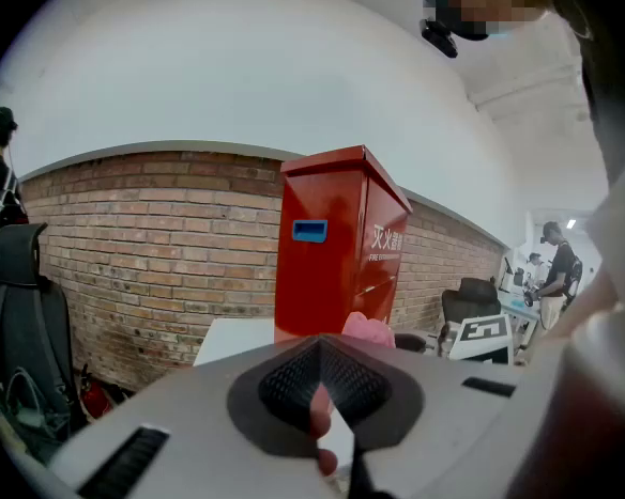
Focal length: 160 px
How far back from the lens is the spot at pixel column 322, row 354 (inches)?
4

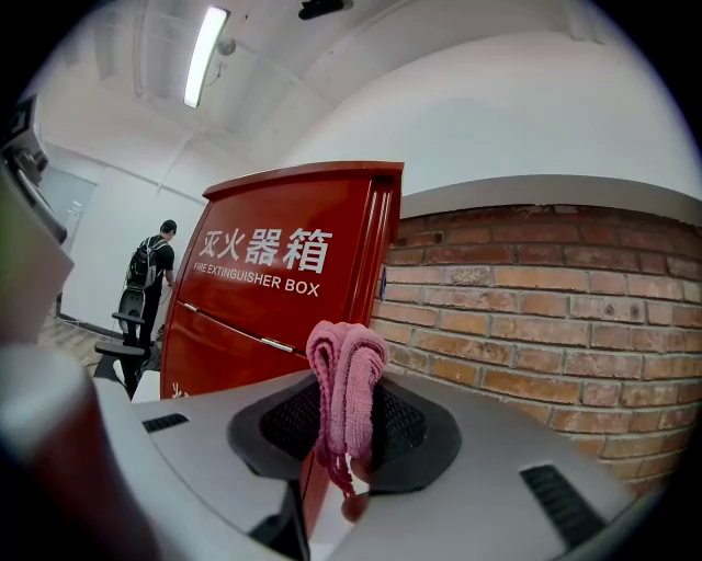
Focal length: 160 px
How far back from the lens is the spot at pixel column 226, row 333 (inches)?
6

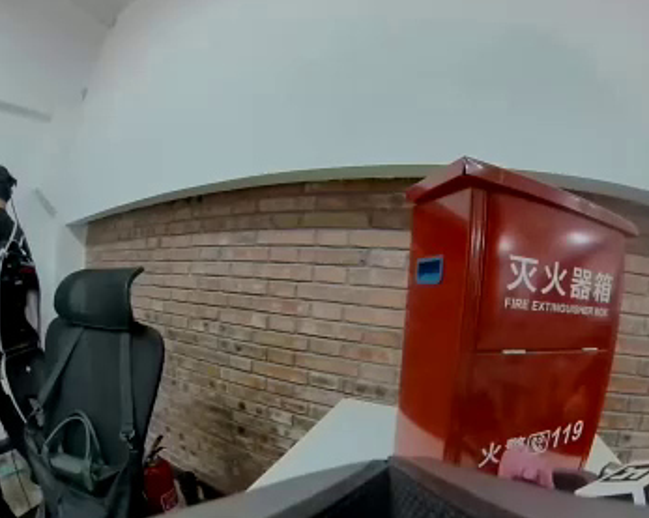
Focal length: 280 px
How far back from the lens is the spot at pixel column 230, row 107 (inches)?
39

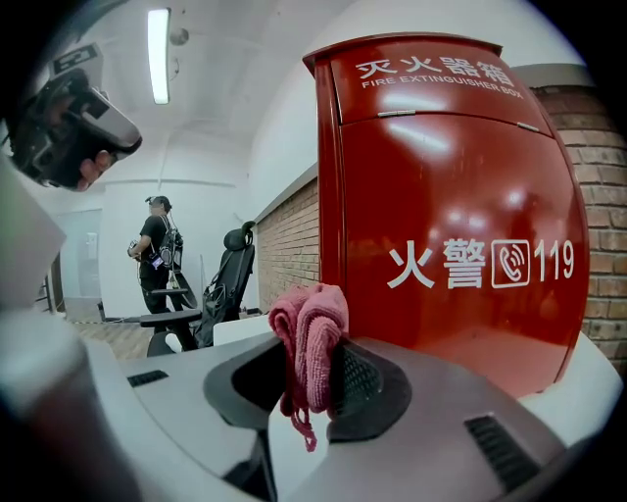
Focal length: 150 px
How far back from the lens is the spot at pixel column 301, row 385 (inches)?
3

